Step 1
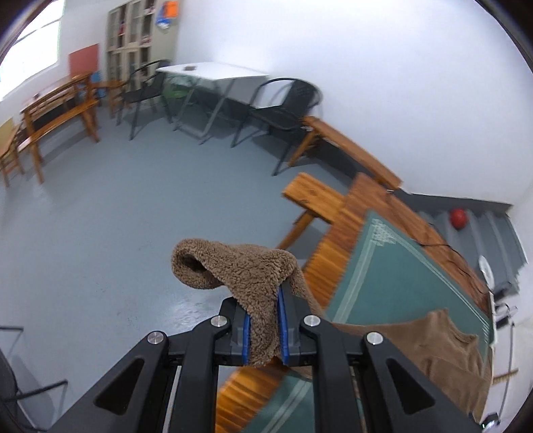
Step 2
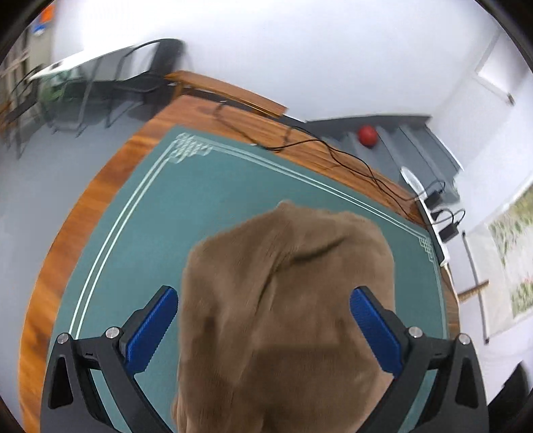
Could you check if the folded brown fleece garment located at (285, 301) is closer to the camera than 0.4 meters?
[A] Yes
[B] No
[A]

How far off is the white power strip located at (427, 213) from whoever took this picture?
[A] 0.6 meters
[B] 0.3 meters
[A]

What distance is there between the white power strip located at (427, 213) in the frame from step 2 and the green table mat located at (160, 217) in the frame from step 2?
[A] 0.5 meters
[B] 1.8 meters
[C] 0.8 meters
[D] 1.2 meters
[C]

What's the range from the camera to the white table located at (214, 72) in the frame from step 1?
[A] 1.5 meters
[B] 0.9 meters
[A]

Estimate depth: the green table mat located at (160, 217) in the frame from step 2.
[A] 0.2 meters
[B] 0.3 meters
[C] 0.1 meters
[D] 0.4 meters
[B]

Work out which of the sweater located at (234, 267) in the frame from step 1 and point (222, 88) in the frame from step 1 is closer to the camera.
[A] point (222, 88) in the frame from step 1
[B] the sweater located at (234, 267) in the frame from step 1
[B]

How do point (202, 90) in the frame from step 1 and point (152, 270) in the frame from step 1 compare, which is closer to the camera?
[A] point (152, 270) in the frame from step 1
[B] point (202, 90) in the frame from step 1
[A]

